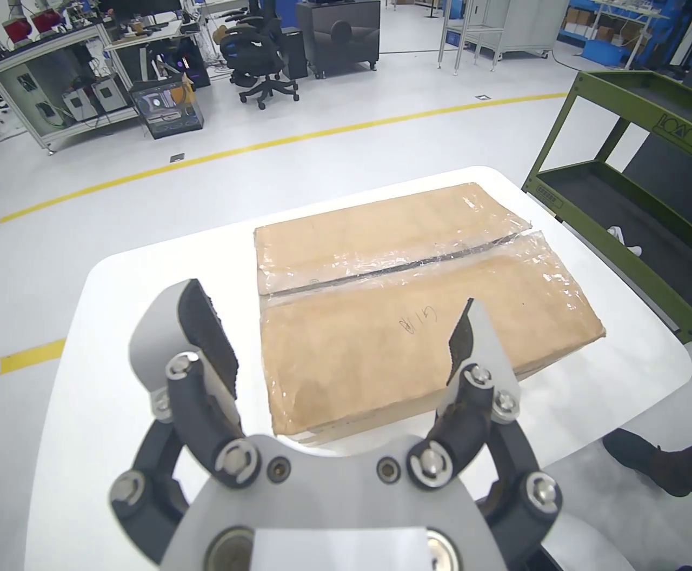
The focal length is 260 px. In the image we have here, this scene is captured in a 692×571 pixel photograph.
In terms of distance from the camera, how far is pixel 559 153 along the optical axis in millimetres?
1790

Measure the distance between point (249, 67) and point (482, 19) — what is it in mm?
2982

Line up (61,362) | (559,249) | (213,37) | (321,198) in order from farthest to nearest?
(213,37) > (321,198) > (559,249) > (61,362)

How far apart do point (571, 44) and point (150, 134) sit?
6.165 metres

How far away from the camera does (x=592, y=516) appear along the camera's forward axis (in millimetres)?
607

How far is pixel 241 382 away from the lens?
0.381 meters

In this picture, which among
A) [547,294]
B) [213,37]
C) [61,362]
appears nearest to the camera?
[547,294]

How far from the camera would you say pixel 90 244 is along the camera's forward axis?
1.492 meters

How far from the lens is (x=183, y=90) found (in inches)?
82.79

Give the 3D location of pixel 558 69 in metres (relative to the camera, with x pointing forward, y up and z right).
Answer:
(2.924, 2.767, 2.806)

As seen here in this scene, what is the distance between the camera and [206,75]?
9.785 ft

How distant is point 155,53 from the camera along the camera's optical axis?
218.1cm

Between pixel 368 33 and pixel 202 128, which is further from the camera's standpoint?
pixel 368 33

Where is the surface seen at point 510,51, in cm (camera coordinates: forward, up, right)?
(330.9, 331.9, 243.6)

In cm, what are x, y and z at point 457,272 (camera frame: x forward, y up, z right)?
(26.5, 1.6, 12.4)

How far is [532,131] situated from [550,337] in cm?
264.0

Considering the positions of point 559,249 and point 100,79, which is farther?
point 100,79

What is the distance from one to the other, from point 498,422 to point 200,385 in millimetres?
95

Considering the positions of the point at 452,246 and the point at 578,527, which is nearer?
the point at 452,246

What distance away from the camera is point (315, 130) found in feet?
7.030

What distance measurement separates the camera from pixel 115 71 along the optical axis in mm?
2108

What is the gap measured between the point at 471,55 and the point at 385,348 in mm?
4700

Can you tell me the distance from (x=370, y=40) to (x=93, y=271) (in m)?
3.698
